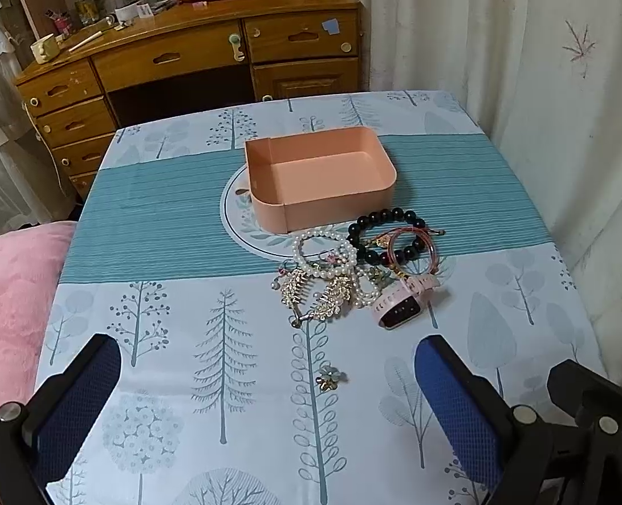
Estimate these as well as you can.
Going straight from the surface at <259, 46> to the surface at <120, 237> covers 76.3 cm.
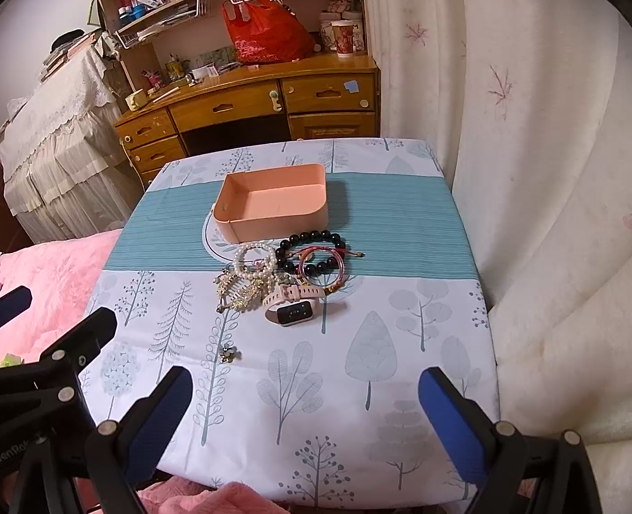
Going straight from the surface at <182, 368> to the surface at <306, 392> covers 21.4 cm.
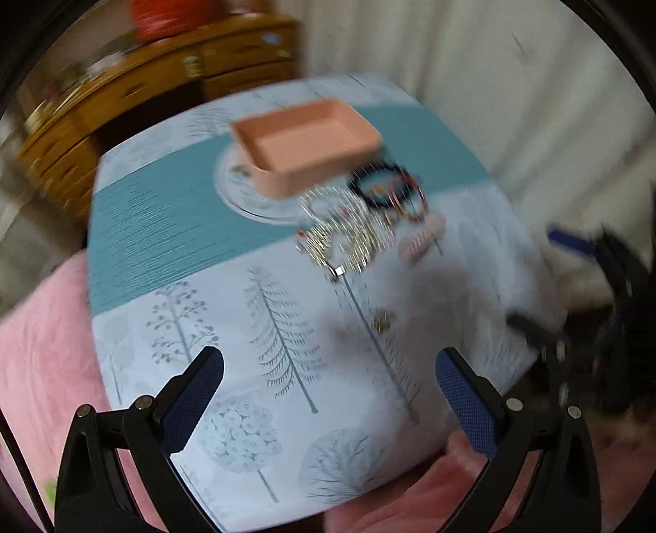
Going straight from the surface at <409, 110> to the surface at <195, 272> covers 47.4 cm.
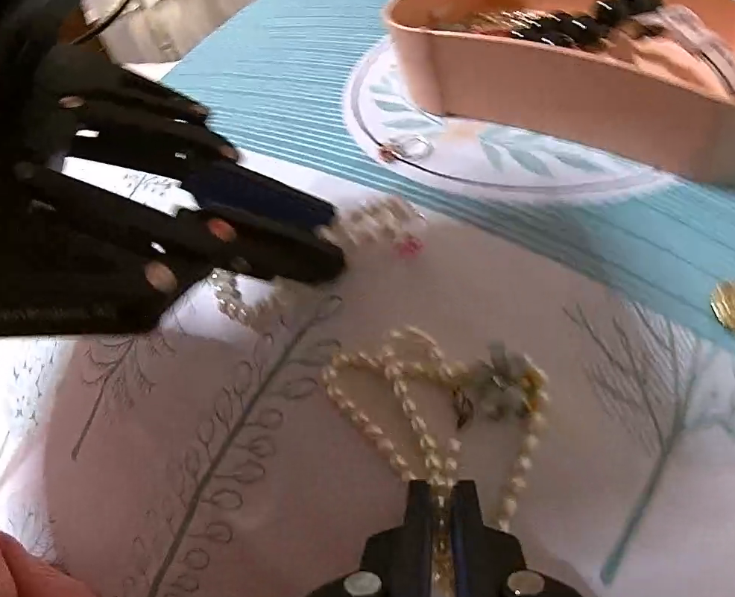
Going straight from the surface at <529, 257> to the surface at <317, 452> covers 9.9 cm.
